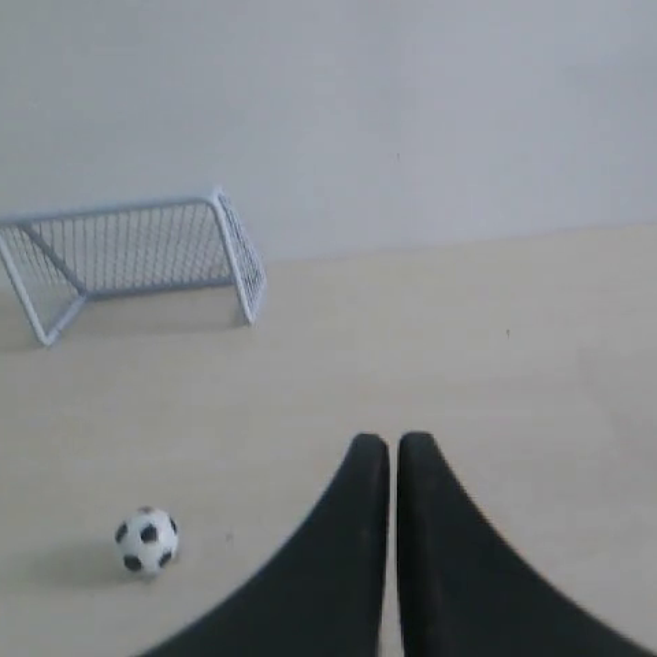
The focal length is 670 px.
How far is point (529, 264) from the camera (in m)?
0.670
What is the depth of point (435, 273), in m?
0.680
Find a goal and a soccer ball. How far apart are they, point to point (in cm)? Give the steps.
Goal: at (67, 259), depth ≈ 69.7 cm
Soccer ball: at (147, 537), depth ≈ 38.4 cm
Offset in the image plane ≈ 26.4 cm
Depth offset = 69.7 - 38.4 = 31.3 cm
Straight-line distance = √(offset in the image plane² + depth offset²) = √(26.4² + 31.3²) = 40.9 cm
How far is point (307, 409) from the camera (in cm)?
51.6
